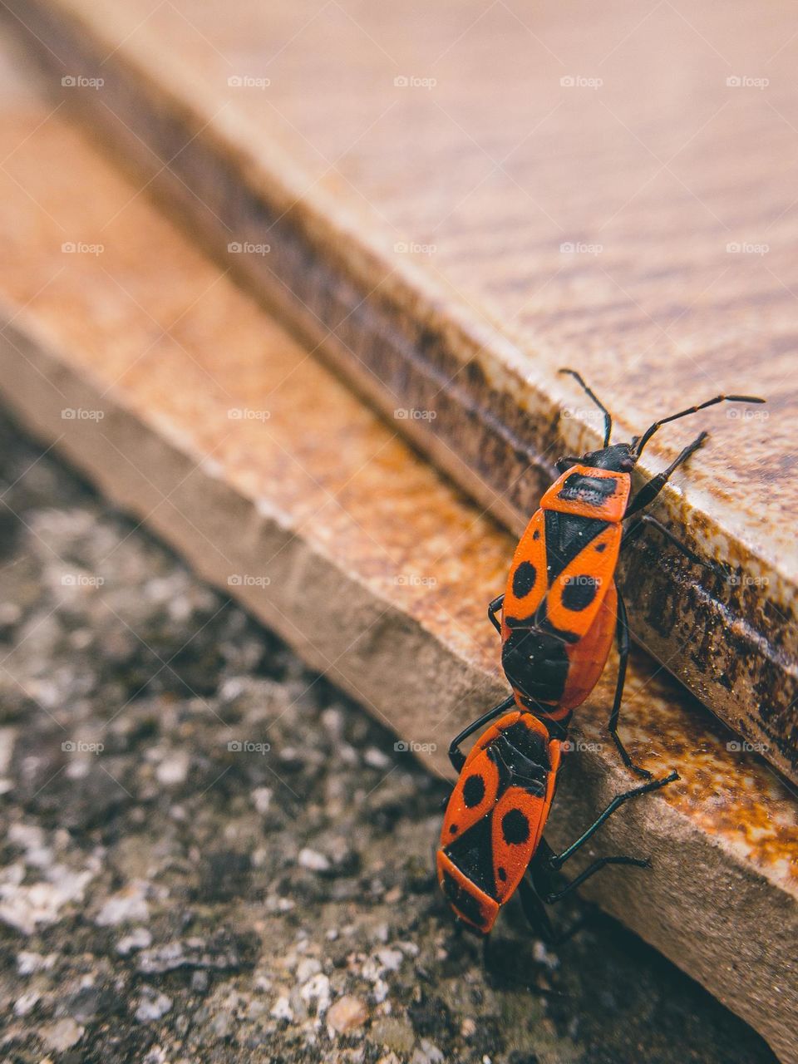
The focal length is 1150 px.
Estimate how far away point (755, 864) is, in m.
0.037
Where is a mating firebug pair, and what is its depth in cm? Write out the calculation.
Position in the image: (551, 680)
Edges: (479, 931), (607, 412)
Size in pixels = √((607 − 479)² + (931 − 412)²) = 535 px
True size ≈ 1.9 cm
Depth = focal length × true size / size in pixels = 1150 × 1.9 / 535 = 4.1 cm
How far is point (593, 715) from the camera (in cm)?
4.2
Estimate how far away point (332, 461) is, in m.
0.054
